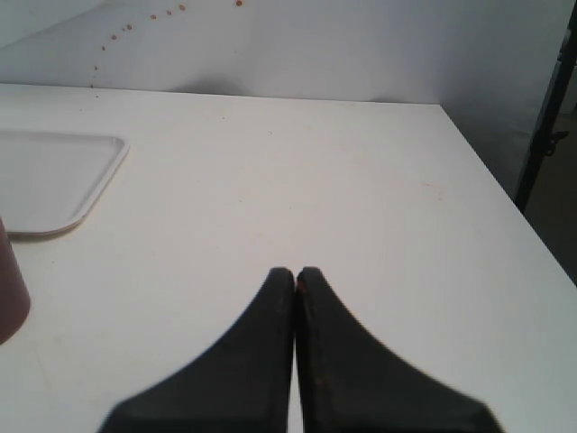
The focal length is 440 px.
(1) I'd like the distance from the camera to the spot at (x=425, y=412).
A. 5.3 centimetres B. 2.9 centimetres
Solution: A.
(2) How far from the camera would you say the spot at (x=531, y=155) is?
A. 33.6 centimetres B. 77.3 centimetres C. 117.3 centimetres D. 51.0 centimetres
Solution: B.
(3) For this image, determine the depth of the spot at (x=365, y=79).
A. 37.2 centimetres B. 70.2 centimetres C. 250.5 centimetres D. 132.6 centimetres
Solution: B.
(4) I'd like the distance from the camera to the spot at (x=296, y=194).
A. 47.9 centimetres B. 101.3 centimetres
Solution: A.
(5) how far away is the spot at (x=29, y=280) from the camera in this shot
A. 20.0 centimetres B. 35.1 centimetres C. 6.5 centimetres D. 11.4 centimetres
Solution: B.
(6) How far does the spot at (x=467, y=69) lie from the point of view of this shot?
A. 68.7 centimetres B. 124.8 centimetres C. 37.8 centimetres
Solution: A.
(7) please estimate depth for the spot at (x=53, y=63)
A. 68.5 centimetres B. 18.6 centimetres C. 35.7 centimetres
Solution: A.
